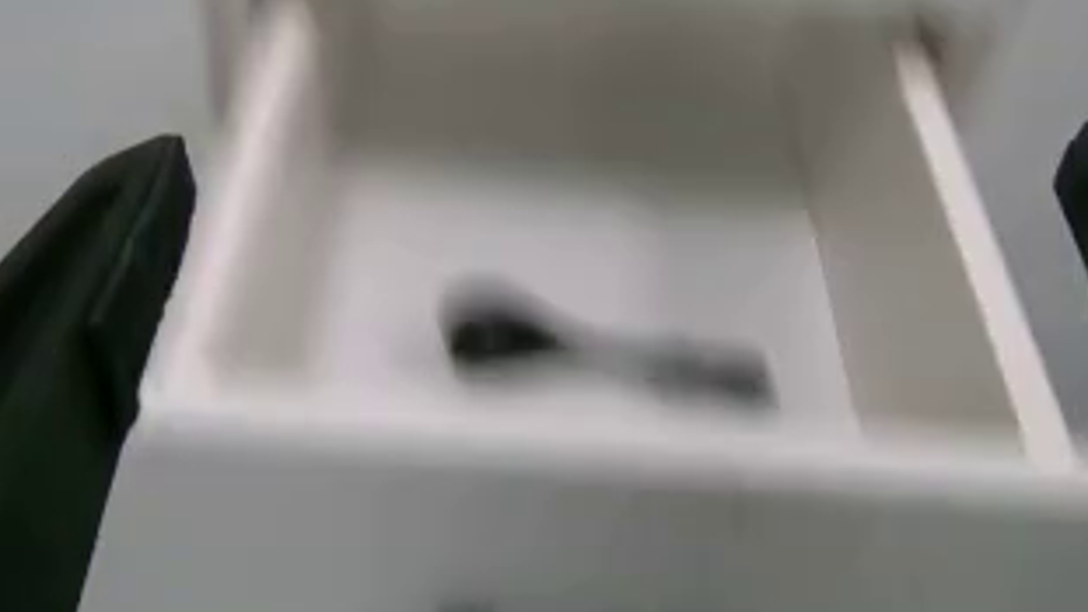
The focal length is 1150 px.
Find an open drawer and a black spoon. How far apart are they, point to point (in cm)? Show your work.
Open drawer: pixel (610, 540), depth: about 35.3 cm
Black spoon: pixel (592, 351), depth: about 59.6 cm
Difference in the image plane: about 3.6 cm
Depth difference = 59.6 - 35.3 = 24.3 cm
Distance = sqrt(difference in the image plane^2 + depth difference^2) = sqrt(3.6^2 + 24.3^2) = 24.6 cm
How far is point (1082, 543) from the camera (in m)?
0.370
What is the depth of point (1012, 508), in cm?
35.7
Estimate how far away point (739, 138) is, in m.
0.734
